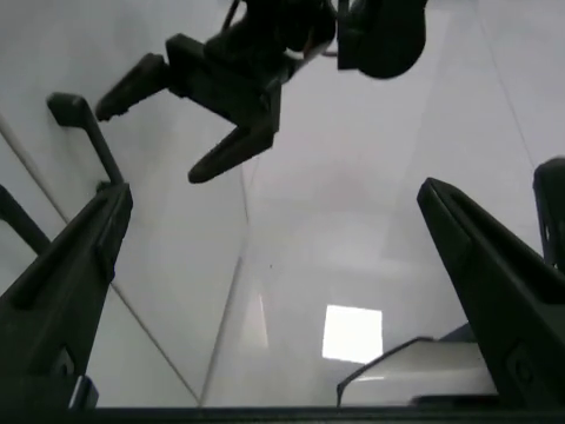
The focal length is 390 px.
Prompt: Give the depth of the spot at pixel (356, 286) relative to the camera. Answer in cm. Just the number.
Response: 91.0

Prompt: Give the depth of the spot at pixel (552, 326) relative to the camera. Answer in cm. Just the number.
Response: 7.9

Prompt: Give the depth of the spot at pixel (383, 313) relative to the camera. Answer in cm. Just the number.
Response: 88.6

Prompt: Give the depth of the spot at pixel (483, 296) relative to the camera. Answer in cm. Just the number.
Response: 10.0

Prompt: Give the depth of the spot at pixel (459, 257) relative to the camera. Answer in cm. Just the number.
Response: 10.9

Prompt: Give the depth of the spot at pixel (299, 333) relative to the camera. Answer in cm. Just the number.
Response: 85.3

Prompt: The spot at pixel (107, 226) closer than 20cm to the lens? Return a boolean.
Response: True

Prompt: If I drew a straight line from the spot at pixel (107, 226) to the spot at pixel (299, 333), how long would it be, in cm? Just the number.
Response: 79.8

